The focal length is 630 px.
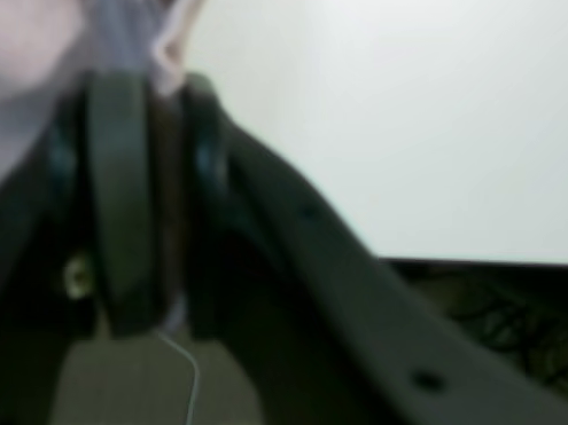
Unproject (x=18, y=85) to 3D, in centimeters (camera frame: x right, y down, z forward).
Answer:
(-4.9, -2.4, 10.9)

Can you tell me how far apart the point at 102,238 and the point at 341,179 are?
0.216ft

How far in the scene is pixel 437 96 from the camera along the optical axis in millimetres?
147

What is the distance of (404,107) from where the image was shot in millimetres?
144

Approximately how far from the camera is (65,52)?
0.363 feet

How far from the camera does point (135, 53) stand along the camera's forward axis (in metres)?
0.11

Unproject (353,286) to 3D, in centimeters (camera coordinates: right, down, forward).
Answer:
(0.7, 0.8, 7.3)

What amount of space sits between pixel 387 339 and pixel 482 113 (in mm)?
99

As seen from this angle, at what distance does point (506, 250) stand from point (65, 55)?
11.1 cm

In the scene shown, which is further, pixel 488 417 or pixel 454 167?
pixel 454 167

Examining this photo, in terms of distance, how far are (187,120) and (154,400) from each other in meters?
0.84

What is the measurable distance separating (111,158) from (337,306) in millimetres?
40

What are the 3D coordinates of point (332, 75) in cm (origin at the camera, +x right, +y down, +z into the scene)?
(1.0, -2.9, 13.6)

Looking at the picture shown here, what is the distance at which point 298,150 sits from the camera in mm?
137

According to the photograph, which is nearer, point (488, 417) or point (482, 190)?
point (488, 417)

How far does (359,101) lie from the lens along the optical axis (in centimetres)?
14.0

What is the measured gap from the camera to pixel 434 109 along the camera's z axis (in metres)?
0.15

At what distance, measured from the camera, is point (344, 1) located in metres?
0.13

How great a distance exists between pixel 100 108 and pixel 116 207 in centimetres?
1.6

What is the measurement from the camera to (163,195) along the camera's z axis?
0.10 m
